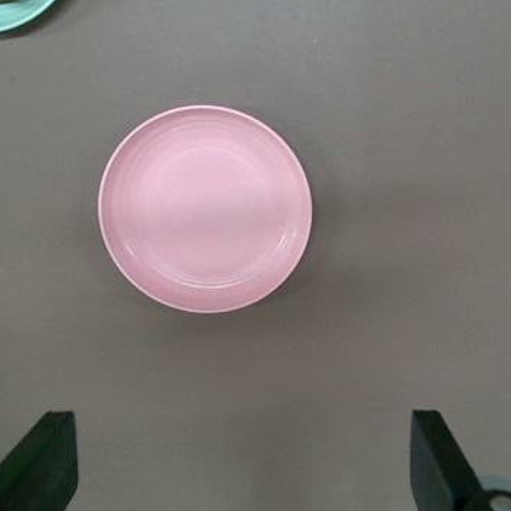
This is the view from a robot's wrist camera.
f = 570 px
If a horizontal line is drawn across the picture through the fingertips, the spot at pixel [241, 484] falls below it.
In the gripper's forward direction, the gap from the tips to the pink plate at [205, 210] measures 39.0 centimetres.
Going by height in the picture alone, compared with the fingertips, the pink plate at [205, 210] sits higher.
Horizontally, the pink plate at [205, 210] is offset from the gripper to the left.
